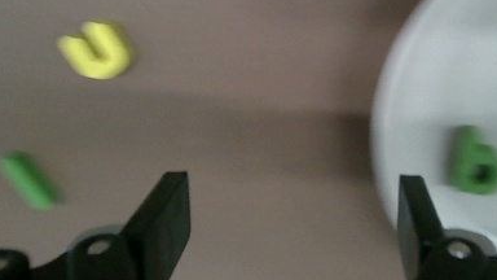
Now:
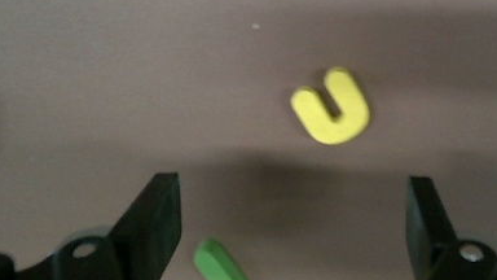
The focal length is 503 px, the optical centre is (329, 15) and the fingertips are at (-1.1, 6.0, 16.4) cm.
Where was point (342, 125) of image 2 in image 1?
[108, 64]
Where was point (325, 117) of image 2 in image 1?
[91, 58]
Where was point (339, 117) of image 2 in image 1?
[104, 58]
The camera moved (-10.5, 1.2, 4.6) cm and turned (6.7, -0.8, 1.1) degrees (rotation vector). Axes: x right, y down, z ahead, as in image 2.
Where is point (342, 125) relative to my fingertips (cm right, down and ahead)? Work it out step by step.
Match in image 1: (108, 64)
Lens distortion: small
Corrected for the turn = (108, 64) rotated by (-6.7, 0.8, -1.1) degrees = (114, 128)
Parallax in x = 114 − 342 = -228 px
Pixels from centre = 114 − 329 = -215 px
Depth = (focal length × move right − pixels from centre × move ahead) / parallax = (503 × (-10.5) − (-215) × 4.6) / (-228) = (-5281.5 − (-989)) / (-228) = -4292.5 / (-228) = 18.8 cm
Right of the camera = (x − centre x) × depth / focal length = (342 − 329) × 18.8 / 503 = 0.5 cm
Down from the camera = (y − centre y) × depth / focal length = (125 − 15) × 18.8 / 503 = 4.1 cm
From the fingertips = (right, down, depth) − fingertips = (0.5, 4.1, 18.8) − (-1.1, 6.0, 16.4) = (1.6, -1.9, 2.4) cm
Between the fingers? no
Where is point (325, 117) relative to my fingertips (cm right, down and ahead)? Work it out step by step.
Match in image 1: (91, 58)
Lens distortion: small
Corrected for the turn = (91, 58) rotated by (-6.7, 0.8, -1.1) degrees = (97, 122)
Parallax in x = 97 − 325 = -228 px
Pixels from centre = 97 − 329 = -232 px
Depth = (focal length × move right − pixels from centre × move ahead) / parallax = (503 × (-10.5) − (-232) × 4.6) / (-228) = (-5281.5 − (-1067.2)) / (-228) = -4214.3 / (-228) = 18.5 cm
Right of the camera = (x − centre x) × depth / focal length = (325 − 329) × 18.5 / 503 = -0.1 cm
Down from the camera = (y − centre y) × depth / focal length = (117 − 15) × 18.5 / 503 = 3.8 cm
From the fingertips = (right, down, depth) − fingertips = (-0.1, 3.8, 18.5) − (-1.1, 6.0, 16.4) = (1.0, -2.2, 2.1) cm
Between the fingers? no
